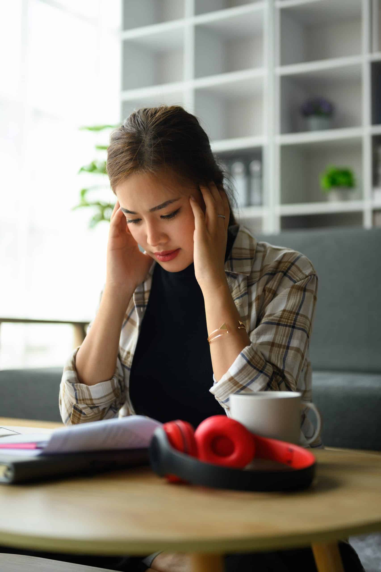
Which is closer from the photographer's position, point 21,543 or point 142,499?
point 21,543

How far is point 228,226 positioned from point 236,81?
2562mm

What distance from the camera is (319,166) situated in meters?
3.61

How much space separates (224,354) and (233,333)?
0.04 metres

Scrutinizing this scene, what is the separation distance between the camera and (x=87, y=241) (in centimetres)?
446

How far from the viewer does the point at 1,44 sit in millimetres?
3854

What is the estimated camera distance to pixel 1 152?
390cm

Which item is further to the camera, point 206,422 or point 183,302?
point 183,302

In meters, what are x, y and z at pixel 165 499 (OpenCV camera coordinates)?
(-0.02, 0.20, 0.55)

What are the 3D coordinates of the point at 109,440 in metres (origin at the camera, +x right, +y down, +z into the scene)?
(-0.09, 0.17, 0.65)

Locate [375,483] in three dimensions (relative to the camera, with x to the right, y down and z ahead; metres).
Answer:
(0.20, 0.21, 0.62)

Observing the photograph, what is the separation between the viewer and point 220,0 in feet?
12.6

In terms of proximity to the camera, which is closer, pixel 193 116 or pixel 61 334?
pixel 193 116

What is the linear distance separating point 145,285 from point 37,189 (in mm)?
3062

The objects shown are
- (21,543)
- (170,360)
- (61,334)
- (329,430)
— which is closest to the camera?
(21,543)

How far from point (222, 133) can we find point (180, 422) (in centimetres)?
350

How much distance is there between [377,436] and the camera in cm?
167

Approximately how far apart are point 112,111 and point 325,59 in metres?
1.77

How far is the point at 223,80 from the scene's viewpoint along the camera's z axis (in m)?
3.59

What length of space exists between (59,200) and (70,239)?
299 millimetres

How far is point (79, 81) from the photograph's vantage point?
14.6 feet

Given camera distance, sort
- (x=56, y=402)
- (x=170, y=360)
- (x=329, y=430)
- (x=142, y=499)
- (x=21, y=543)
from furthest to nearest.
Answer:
1. (x=56, y=402)
2. (x=329, y=430)
3. (x=170, y=360)
4. (x=142, y=499)
5. (x=21, y=543)

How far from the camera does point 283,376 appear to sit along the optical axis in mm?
1018
